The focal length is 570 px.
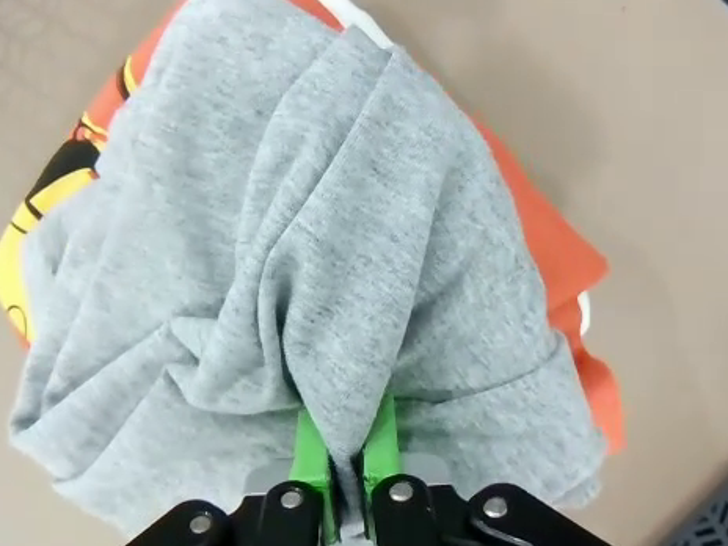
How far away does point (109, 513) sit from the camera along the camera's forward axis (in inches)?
6.15

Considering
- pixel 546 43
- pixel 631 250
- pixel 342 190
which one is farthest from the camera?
pixel 631 250

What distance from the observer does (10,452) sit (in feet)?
1.050

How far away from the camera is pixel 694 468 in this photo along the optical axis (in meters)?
0.289

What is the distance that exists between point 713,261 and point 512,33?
6.04 inches

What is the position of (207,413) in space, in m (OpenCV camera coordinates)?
(-0.041, 0.037, 0.143)

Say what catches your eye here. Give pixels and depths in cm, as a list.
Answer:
- soft grey cloth T-shirt (300, 251): 11.9 cm

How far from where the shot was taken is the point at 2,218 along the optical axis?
0.904ft

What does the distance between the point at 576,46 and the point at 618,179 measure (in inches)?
2.59

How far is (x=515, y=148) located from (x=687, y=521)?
258mm

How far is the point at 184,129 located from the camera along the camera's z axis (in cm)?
13.0

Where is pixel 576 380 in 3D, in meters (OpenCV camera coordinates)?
(0.055, 0.028, 0.138)

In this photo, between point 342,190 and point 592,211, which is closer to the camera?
point 342,190

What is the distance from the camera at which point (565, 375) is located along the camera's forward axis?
0.446ft

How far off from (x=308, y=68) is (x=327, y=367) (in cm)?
6.7

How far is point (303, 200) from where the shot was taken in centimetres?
12.1

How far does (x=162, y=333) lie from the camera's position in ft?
0.457

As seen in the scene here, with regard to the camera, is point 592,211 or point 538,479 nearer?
point 538,479
